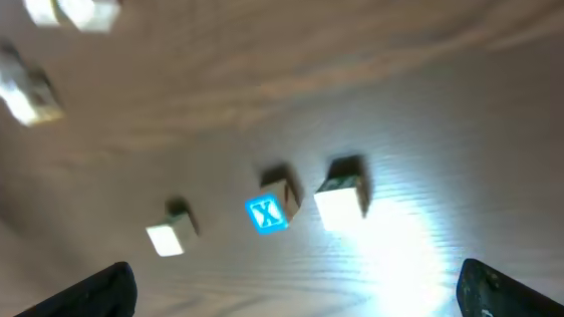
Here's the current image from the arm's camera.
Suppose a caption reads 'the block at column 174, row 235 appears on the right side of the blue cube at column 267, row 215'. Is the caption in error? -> yes
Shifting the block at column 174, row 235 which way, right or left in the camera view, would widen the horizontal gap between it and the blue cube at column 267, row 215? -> left
